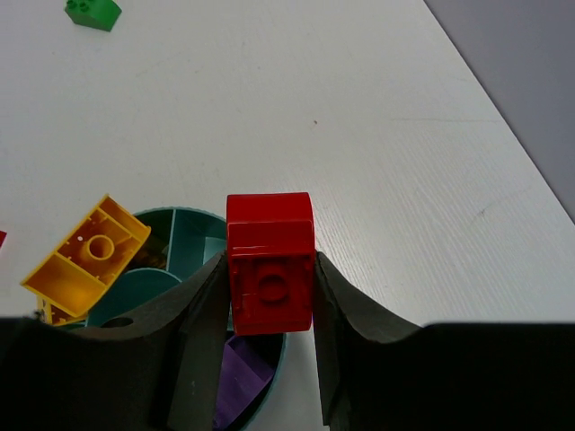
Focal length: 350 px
**how much deeper in the frame is the surface at column 414, row 281 than the purple brick at column 241, row 372
Use centimeters. Number only.**
10.6

**Now determine: the red brick at column 268, row 262 or the surface at column 539, row 259, which is farther from the camera?**
surface at column 539, row 259

**Is it the yellow brick at column 85, row 260 or the surface at column 299, row 136 that's closer to the camera?**
yellow brick at column 85, row 260

**From the camera, how far is the surface at column 320, row 69 (centimeters)? Number only.**
36.3

**distance camera the surface at column 431, row 135
Use centimeters. Number only.**
33.4

**How far are the purple brick at column 241, row 372 and the yellow brick at column 85, row 260 from each other (centimeters)? Number only.**
10.1

**What's the camera's distance to the surface at column 215, row 83 (centimeters)? Number only.**
36.6

**Work out how far the surface at column 505, row 130 is from the camera's viewpoint. Use centimeters. Number only.**
33.0

